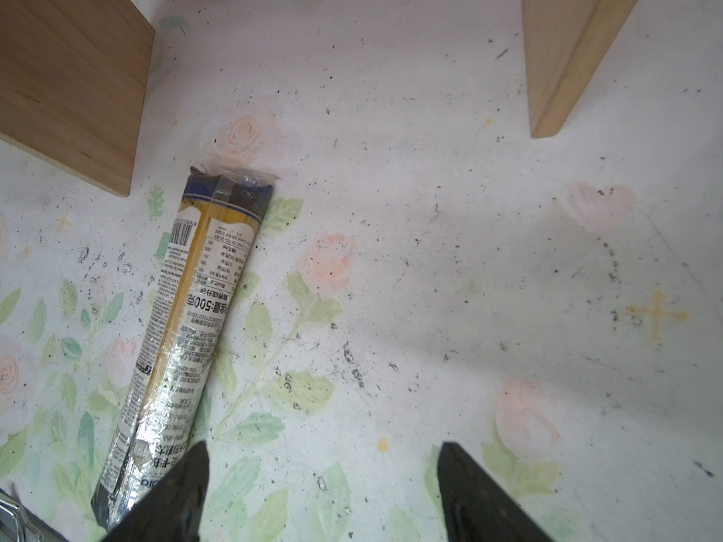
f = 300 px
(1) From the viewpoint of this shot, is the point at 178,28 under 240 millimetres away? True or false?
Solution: false
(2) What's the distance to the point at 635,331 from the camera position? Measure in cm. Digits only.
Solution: 19.2
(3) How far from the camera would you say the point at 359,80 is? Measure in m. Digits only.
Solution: 0.267
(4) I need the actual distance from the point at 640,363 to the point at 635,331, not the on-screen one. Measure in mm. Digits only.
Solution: 16
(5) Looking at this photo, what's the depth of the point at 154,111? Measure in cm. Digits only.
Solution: 31.7
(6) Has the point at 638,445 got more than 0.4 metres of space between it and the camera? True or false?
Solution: false
